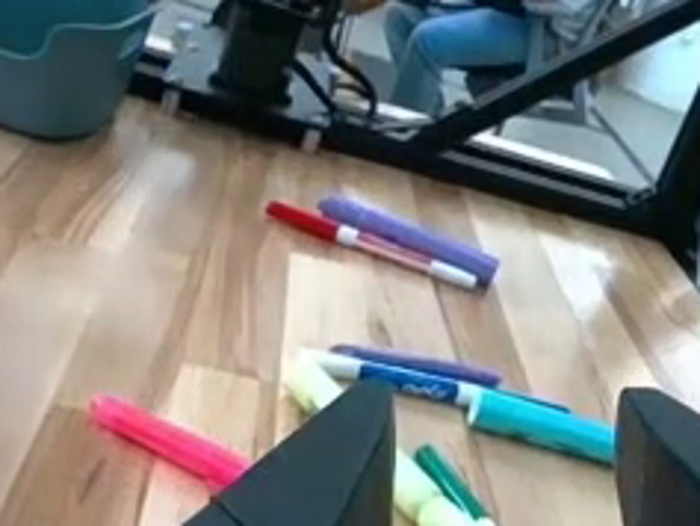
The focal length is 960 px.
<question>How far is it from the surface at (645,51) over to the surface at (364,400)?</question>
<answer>~29.3 in</answer>
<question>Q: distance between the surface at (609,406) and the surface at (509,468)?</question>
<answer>~4.1 in</answer>
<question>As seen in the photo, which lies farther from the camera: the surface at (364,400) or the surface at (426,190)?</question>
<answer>the surface at (426,190)</answer>
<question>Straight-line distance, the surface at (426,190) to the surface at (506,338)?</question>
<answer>~8.8 in</answer>
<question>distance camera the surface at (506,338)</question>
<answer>~21.5 in</answer>
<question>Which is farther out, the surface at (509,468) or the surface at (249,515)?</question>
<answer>the surface at (509,468)</answer>
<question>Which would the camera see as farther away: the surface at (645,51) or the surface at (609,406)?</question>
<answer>the surface at (645,51)</answer>
